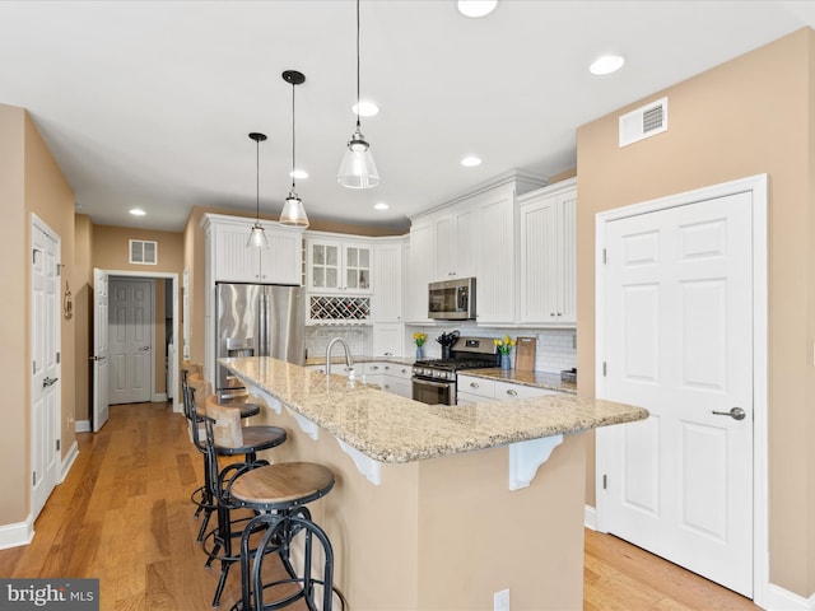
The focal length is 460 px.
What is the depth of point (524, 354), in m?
4.473
